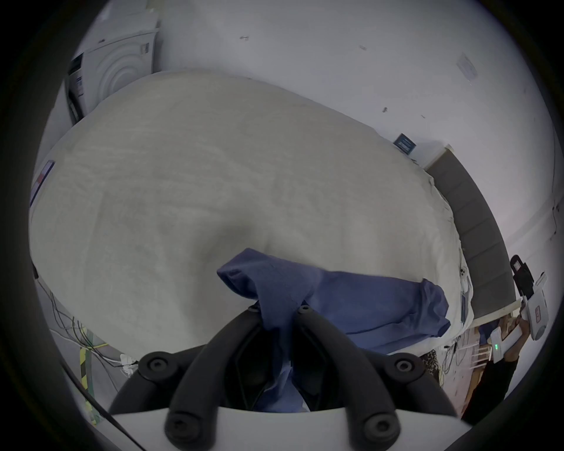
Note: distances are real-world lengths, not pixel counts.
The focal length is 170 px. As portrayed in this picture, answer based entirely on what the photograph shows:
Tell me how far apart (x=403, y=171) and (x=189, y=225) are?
92.0cm

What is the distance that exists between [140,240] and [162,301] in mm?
99

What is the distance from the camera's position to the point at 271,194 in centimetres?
31.5

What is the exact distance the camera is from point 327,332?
0.222 feet

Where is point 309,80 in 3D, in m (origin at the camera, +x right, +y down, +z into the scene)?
(0.160, -0.879, 0.741)

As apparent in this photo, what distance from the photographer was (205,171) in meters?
0.290

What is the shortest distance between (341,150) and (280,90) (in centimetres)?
57.9

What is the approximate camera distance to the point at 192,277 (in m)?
0.203

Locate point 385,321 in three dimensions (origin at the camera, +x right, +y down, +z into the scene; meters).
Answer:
(0.192, 0.179, 0.239)

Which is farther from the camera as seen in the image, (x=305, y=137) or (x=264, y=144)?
(x=305, y=137)

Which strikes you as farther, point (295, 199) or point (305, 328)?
point (295, 199)

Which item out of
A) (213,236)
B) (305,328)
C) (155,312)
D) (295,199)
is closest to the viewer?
(305,328)

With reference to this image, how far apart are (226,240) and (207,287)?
76mm

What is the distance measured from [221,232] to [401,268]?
0.435 metres

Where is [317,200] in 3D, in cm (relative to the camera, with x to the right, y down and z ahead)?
(7.6, -5.4, 34.9)

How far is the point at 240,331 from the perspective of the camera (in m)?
0.069

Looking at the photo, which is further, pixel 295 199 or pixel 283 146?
pixel 283 146

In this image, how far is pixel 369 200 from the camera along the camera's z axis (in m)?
0.423

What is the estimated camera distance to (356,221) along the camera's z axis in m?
0.364

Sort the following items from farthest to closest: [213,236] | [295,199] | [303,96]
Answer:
[303,96], [295,199], [213,236]

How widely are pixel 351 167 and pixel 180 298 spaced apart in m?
0.534

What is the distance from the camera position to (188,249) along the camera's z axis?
0.717ft

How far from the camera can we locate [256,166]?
33.7cm
